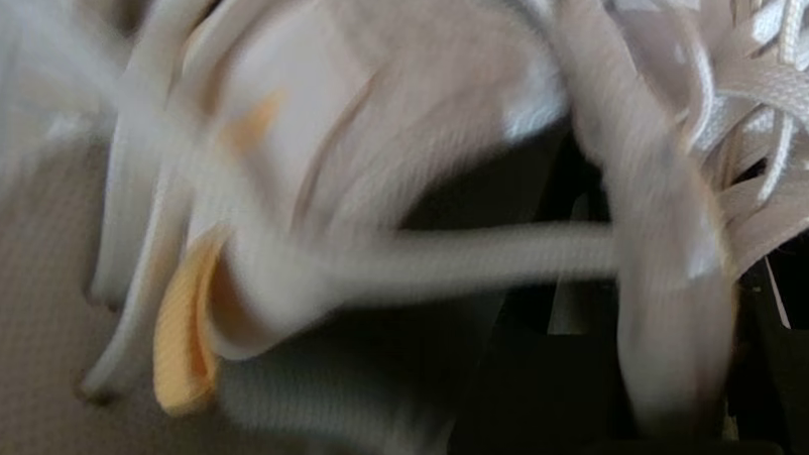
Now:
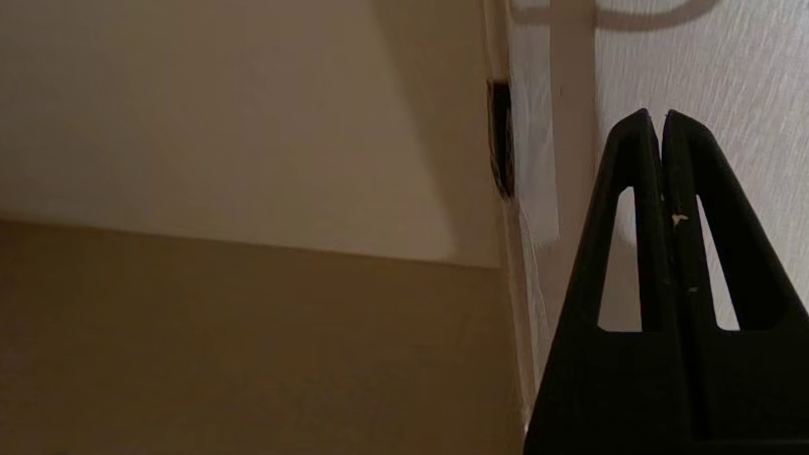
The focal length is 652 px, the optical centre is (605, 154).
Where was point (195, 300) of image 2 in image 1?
out of view
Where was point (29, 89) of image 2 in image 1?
out of view
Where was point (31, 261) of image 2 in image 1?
out of view
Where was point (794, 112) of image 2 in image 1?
out of view
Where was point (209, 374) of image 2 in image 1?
out of view
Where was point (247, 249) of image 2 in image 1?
out of view
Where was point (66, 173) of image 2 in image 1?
out of view
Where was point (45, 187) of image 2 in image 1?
out of view
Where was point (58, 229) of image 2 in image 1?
out of view
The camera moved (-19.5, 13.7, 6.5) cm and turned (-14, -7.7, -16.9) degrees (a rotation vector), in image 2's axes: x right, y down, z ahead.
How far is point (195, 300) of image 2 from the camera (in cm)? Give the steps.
Match in image 1: out of view, so can't triangulate
Estimated depth ≈ 29.0 cm
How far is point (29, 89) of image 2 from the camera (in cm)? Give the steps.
Match in image 1: out of view, so can't triangulate
Estimated depth ≈ 27.9 cm
